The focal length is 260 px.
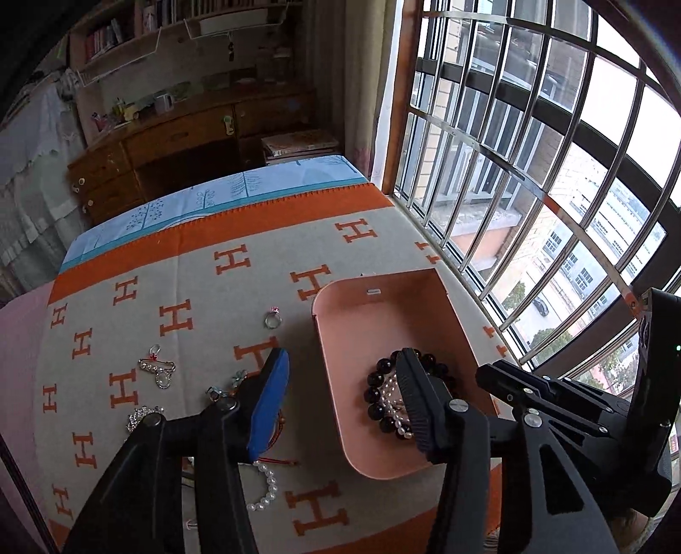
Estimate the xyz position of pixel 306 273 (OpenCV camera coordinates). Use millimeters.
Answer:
(-39, -18, 313)

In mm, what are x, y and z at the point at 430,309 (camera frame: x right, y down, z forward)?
(99, 23, 271)

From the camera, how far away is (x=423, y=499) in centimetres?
16.4

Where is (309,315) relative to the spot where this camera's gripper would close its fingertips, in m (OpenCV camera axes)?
(-0.031, -0.007, 0.148)

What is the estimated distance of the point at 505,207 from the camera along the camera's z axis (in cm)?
56.5

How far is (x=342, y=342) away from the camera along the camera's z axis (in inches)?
9.99

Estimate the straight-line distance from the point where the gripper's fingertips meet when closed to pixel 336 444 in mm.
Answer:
120

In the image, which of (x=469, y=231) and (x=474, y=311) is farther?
(x=469, y=231)

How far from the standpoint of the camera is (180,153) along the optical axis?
90.4cm

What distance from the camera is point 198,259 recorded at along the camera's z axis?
1.056ft

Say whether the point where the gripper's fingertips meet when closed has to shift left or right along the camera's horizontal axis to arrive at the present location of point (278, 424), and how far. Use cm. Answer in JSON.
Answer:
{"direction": "left", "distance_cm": 5.3}

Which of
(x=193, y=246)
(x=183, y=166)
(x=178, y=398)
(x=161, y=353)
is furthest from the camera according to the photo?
(x=183, y=166)

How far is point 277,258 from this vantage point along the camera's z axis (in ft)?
1.075

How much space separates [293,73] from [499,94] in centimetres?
97.1

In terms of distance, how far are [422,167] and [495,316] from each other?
0.573m

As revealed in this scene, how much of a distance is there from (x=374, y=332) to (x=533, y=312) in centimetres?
54.2

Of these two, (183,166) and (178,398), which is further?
(183,166)

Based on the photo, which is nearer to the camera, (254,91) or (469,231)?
(469,231)

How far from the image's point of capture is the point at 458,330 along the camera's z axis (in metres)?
0.224

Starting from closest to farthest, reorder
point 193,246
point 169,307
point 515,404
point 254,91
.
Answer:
point 515,404 → point 169,307 → point 193,246 → point 254,91

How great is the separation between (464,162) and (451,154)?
57 millimetres

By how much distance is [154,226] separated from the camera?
0.370m

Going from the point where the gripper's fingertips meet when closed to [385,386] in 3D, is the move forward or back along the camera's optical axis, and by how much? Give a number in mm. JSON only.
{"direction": "forward", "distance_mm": 96}

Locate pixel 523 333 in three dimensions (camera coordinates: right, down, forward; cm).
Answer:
(51.4, 12.4, 59.0)

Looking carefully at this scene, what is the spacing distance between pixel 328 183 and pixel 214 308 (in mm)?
300

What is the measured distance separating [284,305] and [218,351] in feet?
0.290

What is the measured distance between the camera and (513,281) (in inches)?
23.42
